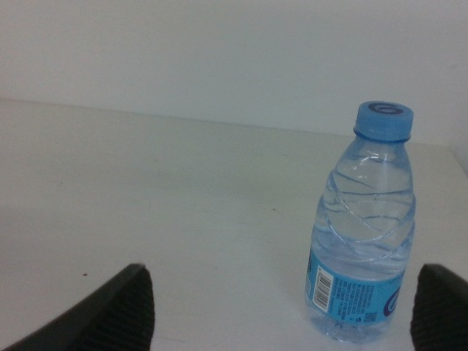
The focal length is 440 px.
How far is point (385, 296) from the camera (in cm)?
27.7
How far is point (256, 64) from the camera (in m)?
0.61
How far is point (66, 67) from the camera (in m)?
0.63
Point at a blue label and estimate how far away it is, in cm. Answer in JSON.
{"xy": [357, 301], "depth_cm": 27.8}
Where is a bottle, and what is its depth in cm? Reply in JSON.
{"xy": [364, 227], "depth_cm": 26.0}
